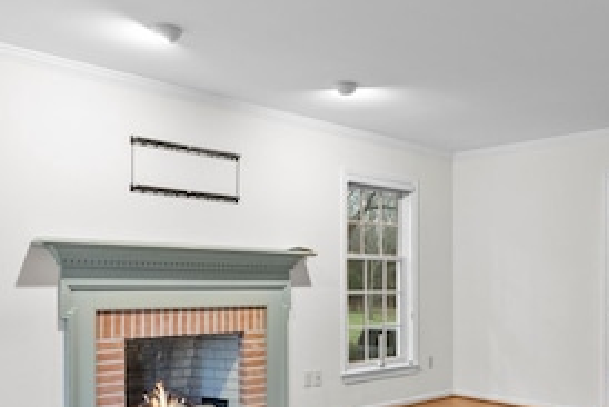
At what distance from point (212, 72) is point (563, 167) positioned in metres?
3.24

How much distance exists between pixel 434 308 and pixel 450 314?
27 cm

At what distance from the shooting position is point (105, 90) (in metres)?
4.79

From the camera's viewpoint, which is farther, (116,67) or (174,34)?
(116,67)

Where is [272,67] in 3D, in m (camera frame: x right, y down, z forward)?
(-0.17, -0.82, 4.56)

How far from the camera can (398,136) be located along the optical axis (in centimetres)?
638

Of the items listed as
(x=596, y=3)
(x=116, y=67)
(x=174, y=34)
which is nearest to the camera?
(x=596, y=3)

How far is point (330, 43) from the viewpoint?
13.4 ft

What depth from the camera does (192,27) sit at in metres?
3.96

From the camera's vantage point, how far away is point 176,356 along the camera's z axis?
5.56 meters

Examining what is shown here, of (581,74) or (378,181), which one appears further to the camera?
(378,181)

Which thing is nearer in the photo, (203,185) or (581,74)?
(581,74)

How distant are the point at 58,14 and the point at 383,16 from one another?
5.34 ft

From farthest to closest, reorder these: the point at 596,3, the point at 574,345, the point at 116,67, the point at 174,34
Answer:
the point at 574,345
the point at 116,67
the point at 174,34
the point at 596,3

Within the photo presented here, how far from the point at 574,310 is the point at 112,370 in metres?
3.85

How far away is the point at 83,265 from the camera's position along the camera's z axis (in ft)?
14.7

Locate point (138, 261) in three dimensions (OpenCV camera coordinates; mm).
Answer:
(-1050, 402, 4680)

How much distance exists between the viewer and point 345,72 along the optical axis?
4571mm

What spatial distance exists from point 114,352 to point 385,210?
2945mm

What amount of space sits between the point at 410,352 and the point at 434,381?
0.45 meters

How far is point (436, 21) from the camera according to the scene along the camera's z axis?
367 cm

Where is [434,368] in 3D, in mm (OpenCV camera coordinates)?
(1300, 1641, 6591)

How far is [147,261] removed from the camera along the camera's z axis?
186 inches
